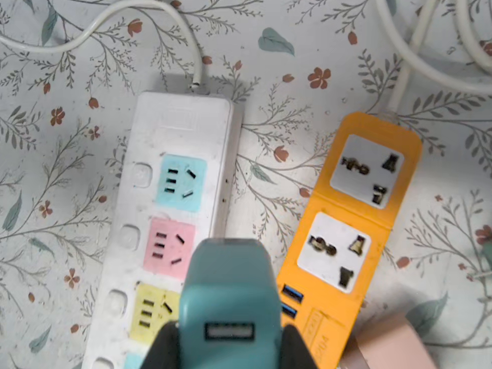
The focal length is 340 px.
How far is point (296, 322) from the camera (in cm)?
20.1
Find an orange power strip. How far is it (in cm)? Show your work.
Location: (347, 221)
Endpoints: (297, 228), (378, 260)
Apparent span = sqrt((378 - 297)**2 + (260 - 228)**2) = 87 px
Real span ~ 4.9 cm
Depth = focal length * real span / apparent span = 340 * 4.9 / 87 = 19.1 cm
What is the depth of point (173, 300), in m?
0.22
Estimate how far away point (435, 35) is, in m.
0.24
